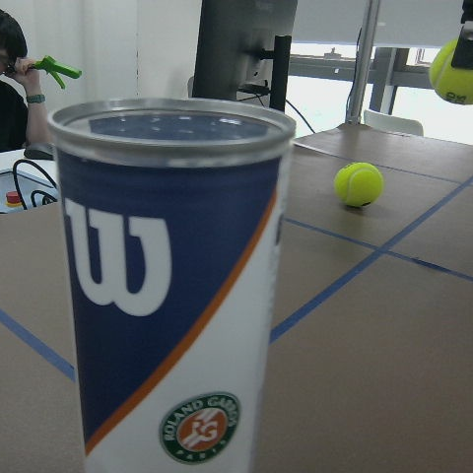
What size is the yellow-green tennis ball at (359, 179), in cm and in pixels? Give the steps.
Physical span ≈ 6.3 cm
Endpoints: (359, 163), (359, 206)
Span in pixels = 206 - 163 = 43 px
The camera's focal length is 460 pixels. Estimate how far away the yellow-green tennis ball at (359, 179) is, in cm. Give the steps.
Distance from the camera = focal length · physical span / span in pixels = 460 · 6.3 / 43 = 67.4 cm
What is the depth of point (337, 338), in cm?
39.5
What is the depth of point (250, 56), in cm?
112.5
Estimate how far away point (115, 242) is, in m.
0.124
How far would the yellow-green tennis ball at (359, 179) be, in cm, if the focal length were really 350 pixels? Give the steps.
Distance from the camera = focal length · physical span / span in pixels = 350 · 6.3 / 43 = 51.3 cm
